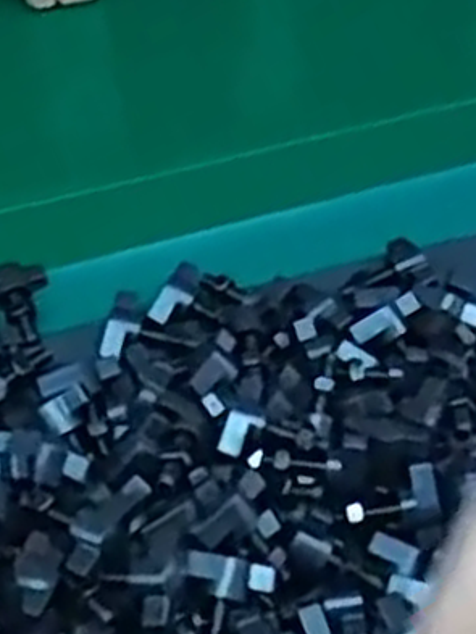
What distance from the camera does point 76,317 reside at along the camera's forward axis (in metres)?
0.410

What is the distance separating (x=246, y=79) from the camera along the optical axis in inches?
22.19

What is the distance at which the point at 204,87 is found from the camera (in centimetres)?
56.1

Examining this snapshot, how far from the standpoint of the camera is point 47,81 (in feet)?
1.735

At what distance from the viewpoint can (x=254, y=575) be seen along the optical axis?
0.333 meters

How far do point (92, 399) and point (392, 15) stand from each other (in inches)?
11.32

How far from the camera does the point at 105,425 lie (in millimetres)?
374

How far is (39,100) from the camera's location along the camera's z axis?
0.532m

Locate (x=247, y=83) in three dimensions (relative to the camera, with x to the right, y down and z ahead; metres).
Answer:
(0.005, -0.114, 0.564)

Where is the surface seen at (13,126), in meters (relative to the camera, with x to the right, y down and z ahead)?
(-0.103, -0.088, 0.537)

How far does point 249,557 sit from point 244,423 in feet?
0.125

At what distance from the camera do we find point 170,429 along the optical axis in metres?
0.353

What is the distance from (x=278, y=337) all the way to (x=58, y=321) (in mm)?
77

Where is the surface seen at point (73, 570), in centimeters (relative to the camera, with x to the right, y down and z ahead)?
(-4.4, 6.7, 32.3)

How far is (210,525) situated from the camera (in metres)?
0.333
